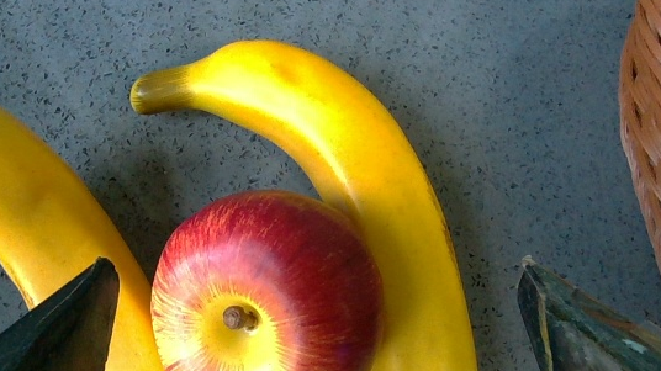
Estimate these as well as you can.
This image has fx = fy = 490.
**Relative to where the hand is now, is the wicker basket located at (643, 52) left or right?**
right

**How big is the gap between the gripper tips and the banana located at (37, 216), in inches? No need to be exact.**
~4 inches

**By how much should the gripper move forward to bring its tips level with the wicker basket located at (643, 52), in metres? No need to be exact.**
~0.13 metres

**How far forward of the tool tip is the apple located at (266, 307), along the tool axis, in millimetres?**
~18 millimetres

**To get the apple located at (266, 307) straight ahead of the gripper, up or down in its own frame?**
down

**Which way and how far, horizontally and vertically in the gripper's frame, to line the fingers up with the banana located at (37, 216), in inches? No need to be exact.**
left 3 inches, down 1 inch

